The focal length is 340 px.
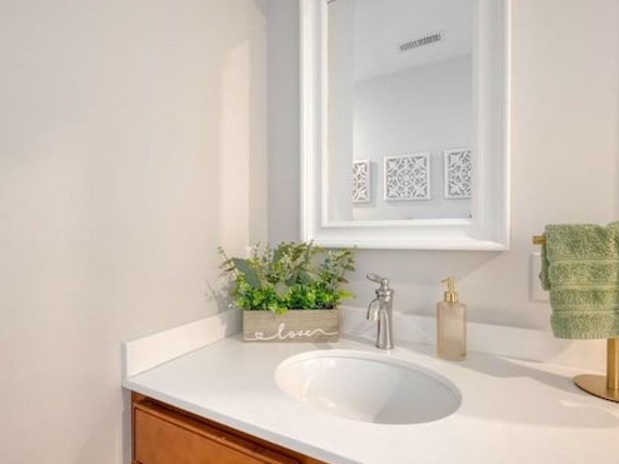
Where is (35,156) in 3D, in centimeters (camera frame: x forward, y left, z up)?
(61, 49, 13)

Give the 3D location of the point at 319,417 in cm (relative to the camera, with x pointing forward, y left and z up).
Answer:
(58, -2, -32)

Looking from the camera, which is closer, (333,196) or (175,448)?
(175,448)

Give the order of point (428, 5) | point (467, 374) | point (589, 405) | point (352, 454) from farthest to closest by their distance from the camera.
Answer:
1. point (428, 5)
2. point (467, 374)
3. point (589, 405)
4. point (352, 454)

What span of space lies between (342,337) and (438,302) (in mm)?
294

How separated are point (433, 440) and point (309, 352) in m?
0.42

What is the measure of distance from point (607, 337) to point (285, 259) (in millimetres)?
739

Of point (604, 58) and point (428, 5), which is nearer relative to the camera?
point (604, 58)

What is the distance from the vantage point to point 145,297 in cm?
80

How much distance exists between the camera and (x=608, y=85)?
74 centimetres

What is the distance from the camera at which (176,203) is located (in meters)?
0.88

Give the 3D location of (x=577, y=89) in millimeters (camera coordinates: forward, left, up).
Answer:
(766, -592, 315)

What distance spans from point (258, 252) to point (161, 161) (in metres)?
0.44

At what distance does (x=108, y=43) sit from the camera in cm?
73

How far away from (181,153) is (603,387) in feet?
3.46

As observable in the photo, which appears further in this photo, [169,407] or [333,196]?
[333,196]

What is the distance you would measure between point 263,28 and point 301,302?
36.8 inches

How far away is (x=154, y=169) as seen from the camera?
824 mm

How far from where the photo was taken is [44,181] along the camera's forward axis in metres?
0.63

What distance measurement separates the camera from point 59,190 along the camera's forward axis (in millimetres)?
647

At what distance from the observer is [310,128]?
1.10m

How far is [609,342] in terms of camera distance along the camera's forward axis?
0.65 m

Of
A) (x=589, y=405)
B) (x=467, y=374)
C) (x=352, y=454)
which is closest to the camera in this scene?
(x=352, y=454)
